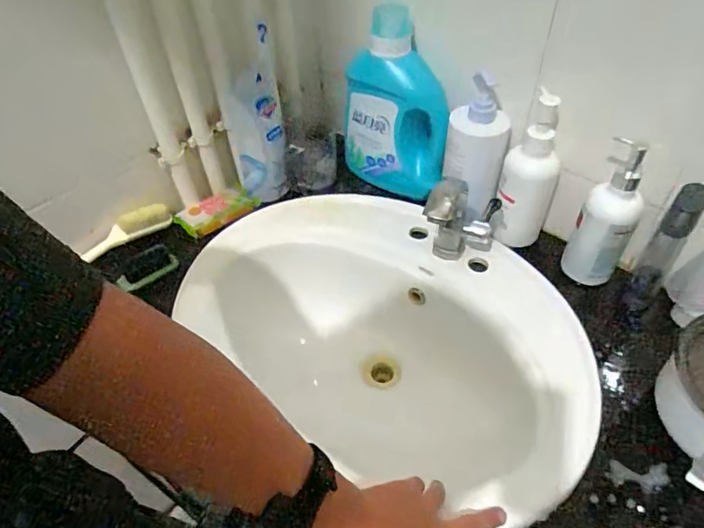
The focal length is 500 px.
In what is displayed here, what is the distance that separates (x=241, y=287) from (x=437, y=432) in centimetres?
34.8

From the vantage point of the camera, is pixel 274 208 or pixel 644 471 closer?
pixel 644 471

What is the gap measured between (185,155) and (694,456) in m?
0.734

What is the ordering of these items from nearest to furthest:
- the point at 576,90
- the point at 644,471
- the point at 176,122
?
the point at 644,471, the point at 576,90, the point at 176,122

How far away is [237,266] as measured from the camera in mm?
752

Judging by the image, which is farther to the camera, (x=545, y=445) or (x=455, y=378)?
(x=455, y=378)

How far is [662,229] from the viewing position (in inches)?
22.58

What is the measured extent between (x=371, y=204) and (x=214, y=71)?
11.57 inches

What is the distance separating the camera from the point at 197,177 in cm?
78.2

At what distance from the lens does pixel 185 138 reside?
741 mm

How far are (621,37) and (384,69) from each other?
0.296 m

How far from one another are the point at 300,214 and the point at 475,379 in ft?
1.165

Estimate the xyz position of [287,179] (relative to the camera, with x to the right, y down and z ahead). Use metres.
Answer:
(-0.100, -0.133, 0.788)

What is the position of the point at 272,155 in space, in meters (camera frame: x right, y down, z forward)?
(-0.122, -0.166, 0.772)

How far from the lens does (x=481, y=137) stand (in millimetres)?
652

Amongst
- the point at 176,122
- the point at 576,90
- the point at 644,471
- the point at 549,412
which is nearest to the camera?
the point at 644,471

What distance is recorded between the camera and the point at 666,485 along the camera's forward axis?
19.30 inches

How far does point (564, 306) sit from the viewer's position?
2.045 feet

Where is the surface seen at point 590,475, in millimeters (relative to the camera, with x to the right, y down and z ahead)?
(246, 218, 508)

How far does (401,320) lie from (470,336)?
0.347ft

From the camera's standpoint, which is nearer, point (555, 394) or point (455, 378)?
point (555, 394)

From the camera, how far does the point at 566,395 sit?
556 millimetres

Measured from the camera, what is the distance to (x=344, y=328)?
0.749m
